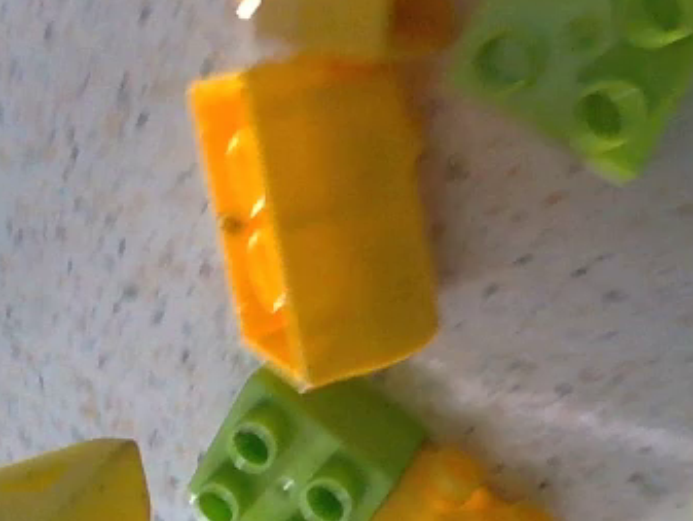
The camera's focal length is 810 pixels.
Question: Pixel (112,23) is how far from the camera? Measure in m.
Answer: 0.160 m

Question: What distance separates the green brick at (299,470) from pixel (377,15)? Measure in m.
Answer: 0.083 m

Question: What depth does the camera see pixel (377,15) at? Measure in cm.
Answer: 10.6 cm

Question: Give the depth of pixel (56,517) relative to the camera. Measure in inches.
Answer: 3.0 in

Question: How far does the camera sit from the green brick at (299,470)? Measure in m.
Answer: 0.148 m

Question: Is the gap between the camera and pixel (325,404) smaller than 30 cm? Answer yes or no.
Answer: yes

